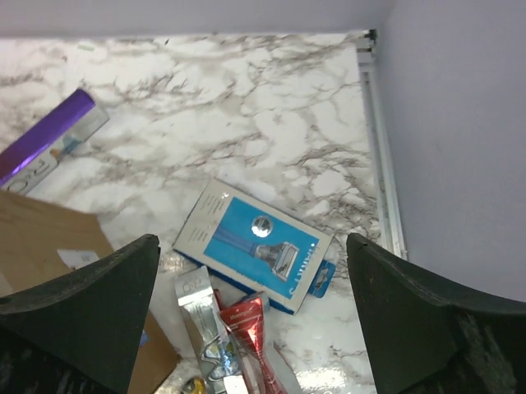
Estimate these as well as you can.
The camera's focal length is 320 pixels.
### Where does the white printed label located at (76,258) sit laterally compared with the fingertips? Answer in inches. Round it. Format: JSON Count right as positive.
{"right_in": -8}

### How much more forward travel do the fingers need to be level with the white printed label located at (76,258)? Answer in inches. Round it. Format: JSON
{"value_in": 4}

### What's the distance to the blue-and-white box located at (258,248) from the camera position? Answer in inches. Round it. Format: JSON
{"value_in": 17}

